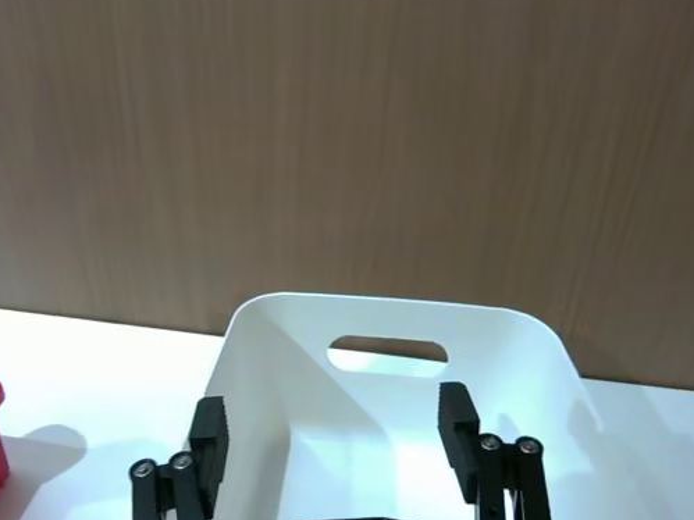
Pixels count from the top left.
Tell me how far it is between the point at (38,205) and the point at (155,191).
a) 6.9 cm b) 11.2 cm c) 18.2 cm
b) 11.2 cm
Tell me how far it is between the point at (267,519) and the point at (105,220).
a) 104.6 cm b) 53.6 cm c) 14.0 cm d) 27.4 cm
d) 27.4 cm
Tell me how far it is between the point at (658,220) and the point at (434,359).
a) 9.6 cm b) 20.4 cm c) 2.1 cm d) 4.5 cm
b) 20.4 cm
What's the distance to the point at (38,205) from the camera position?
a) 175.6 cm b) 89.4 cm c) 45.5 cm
c) 45.5 cm
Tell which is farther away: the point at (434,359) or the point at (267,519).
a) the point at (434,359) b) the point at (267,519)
a) the point at (434,359)
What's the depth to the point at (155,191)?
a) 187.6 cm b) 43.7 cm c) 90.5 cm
b) 43.7 cm
